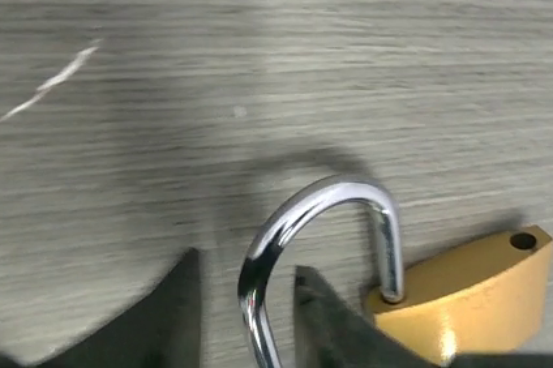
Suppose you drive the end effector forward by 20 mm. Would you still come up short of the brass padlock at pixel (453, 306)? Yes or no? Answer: No
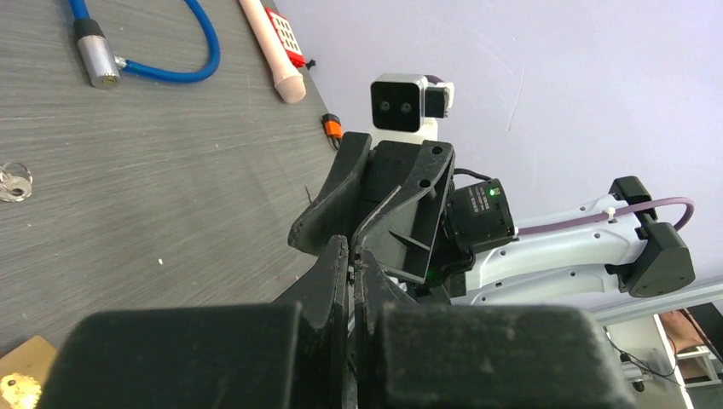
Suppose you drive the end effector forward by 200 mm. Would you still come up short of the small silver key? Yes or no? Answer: No
